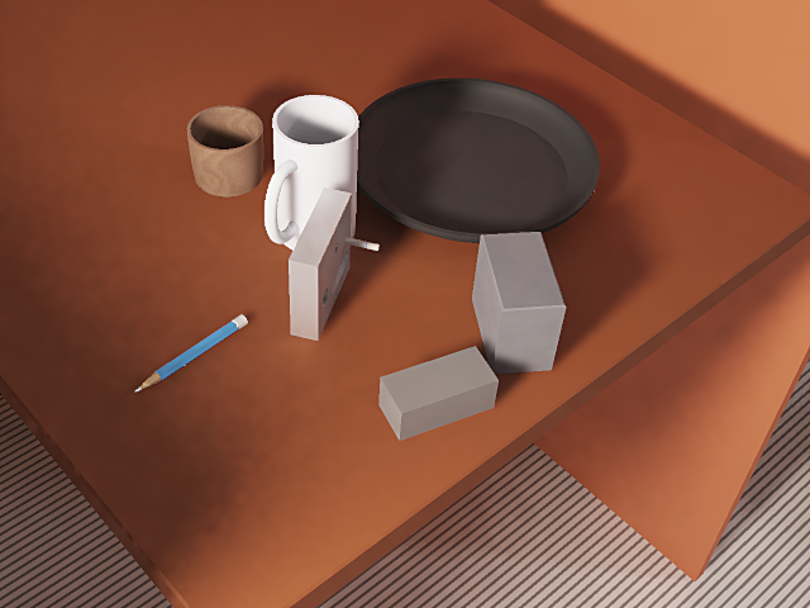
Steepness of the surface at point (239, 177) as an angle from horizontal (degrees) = 87
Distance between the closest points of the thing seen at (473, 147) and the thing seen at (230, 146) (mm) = 74
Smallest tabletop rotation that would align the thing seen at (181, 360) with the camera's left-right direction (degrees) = 47
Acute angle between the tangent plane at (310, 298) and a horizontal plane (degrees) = 90
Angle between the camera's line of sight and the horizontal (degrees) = 46
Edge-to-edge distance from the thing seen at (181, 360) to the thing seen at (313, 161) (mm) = 66
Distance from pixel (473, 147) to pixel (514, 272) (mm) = 243
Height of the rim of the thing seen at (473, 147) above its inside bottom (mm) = 21
